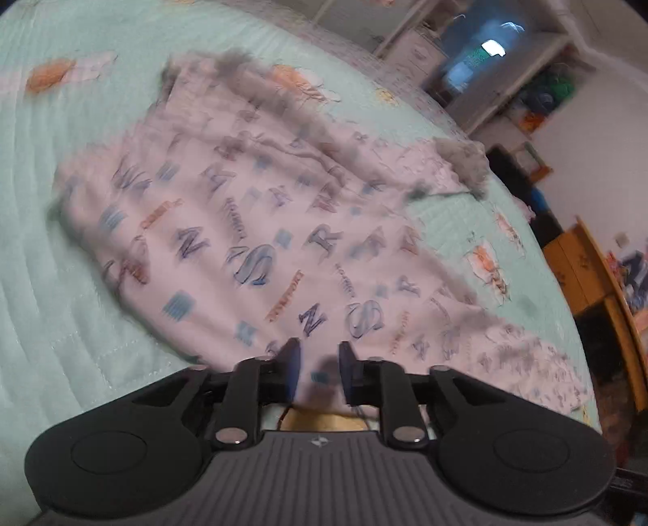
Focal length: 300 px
I'd like the distance from the camera to the point at (x=482, y=297). In centimeters, please. Round it.

32 centimeters

Give the range difference of the point at (x=408, y=123) relative to the point at (x=219, y=499). In centimeters, please. Round it.

58 centimeters

Please tell me the depth of the point at (x=200, y=283) as seen from the camera. In centimeters, please. Round it.

14 centimeters

Estimate depth: the point at (x=557, y=223). In centimeters, please. Round it.

119 centimeters

